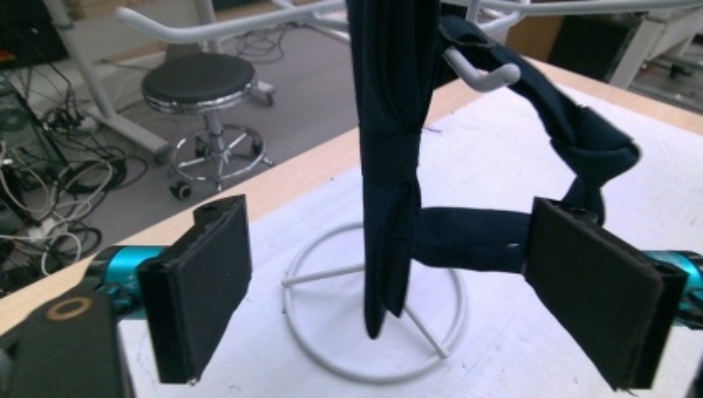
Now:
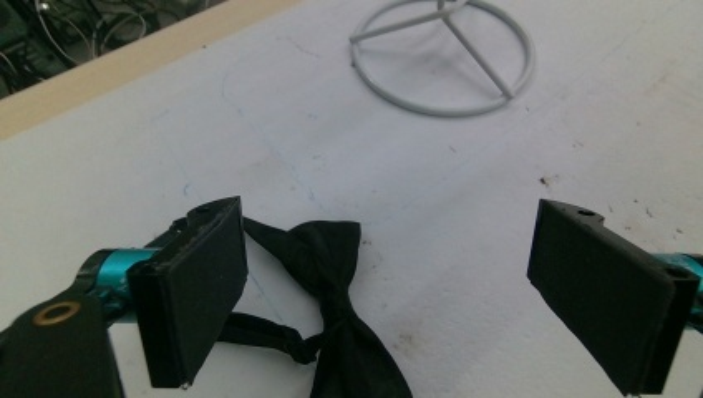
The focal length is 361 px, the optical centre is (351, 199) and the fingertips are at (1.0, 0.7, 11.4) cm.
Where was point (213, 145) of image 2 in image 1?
out of view
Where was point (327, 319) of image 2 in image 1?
out of view
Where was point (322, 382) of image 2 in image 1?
out of view
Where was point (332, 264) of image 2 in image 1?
out of view
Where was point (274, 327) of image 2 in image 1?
out of view
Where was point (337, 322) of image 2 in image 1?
out of view
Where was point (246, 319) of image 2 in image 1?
out of view
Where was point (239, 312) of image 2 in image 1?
out of view
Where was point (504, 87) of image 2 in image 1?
[437, 344]
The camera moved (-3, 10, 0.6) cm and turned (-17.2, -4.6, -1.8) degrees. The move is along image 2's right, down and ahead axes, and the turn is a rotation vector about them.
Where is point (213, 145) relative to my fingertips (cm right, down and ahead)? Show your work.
In image 1: out of view, so can't triangulate
Depth ≈ 23.6 cm
Right of the camera = (x - centre x) · depth / focal length = (213 - 351) · 23.6 / 361 = -9.0 cm
Down from the camera = (y - centre y) · depth / focal length = (145 - 199) · 23.6 / 361 = -3.5 cm
From the fingertips = (right, down, depth) - fingertips = (-9.0, -3.5, 23.6) - (1.0, 0.7, 11.4) = (-10.0, -4.2, 12.2) cm
Between the fingers? no
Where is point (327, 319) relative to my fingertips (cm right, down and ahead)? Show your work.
In image 1: out of view, so can't triangulate
Depth ≈ 17.1 cm
Right of the camera = (x - centre x) · depth / focal length = (327 - 351) · 17.1 / 361 = -1.1 cm
Down from the camera = (y - centre y) · depth / focal length = (319 - 199) · 17.1 / 361 = 5.7 cm
From the fingertips = (right, down, depth) - fingertips = (-1.1, 5.7, 17.1) - (1.0, 0.7, 11.4) = (-2.1, 5.0, 5.7) cm
Between the fingers? no
